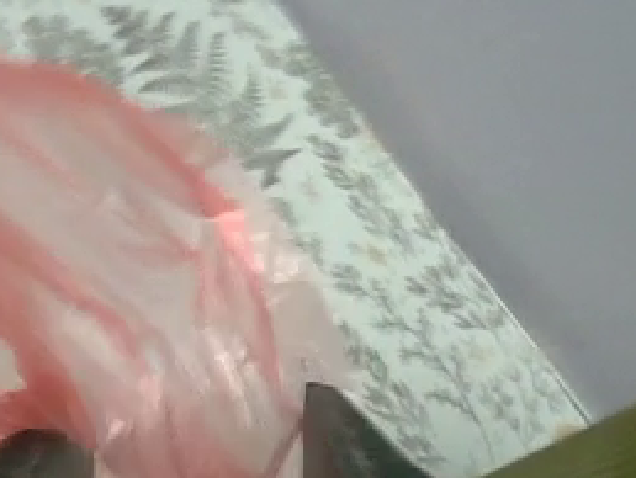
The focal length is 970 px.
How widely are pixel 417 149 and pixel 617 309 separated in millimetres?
174

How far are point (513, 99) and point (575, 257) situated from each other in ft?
0.380

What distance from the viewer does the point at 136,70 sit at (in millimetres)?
603

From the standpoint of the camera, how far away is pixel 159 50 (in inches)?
24.46

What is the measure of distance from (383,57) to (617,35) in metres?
0.161

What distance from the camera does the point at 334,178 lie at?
0.660 m

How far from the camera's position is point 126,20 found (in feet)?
2.024

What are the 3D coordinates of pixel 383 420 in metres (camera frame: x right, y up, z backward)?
(0.038, -0.110, -0.590)

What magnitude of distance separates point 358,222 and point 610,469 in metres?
0.296

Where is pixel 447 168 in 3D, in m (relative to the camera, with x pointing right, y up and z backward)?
(0.090, 0.049, -0.706)

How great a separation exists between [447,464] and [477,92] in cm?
24.7

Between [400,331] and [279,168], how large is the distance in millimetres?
131

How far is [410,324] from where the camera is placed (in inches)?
25.15

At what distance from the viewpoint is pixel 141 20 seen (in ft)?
2.047

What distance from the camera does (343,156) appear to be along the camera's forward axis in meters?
0.674

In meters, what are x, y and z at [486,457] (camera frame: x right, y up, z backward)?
(0.106, -0.139, -0.625)

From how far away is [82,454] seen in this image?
0.123 metres

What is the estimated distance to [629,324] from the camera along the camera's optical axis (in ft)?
2.221
